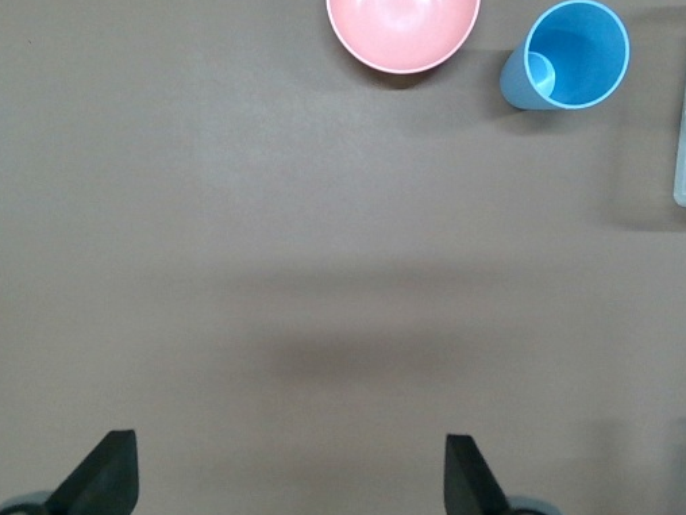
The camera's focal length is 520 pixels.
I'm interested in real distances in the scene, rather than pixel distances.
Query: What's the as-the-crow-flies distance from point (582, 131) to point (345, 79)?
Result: 244 millimeters
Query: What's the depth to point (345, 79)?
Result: 514 millimeters
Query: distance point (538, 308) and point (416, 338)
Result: 131 millimeters
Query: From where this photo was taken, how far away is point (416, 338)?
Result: 552 millimeters
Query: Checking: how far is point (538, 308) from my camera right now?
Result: 550 millimeters
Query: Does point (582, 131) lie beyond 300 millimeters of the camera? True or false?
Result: True
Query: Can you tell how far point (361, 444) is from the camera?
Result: 567 millimeters
